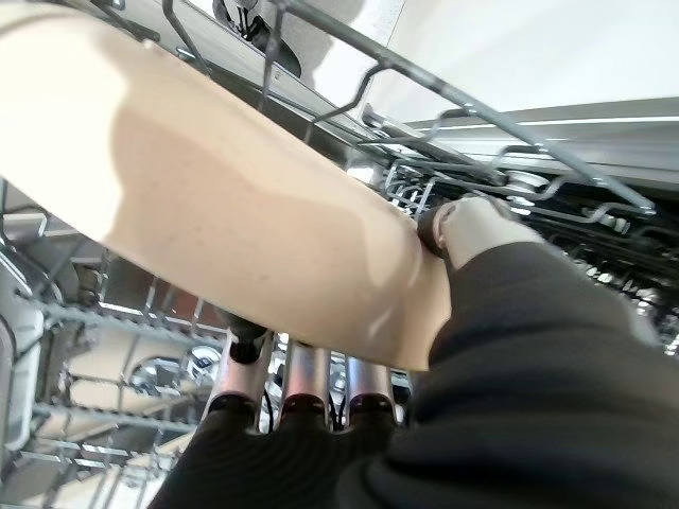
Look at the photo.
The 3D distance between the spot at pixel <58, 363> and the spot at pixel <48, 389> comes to 2.2 cm.
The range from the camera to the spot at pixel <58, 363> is 26.3 cm.
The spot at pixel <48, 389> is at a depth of 26.1 cm.
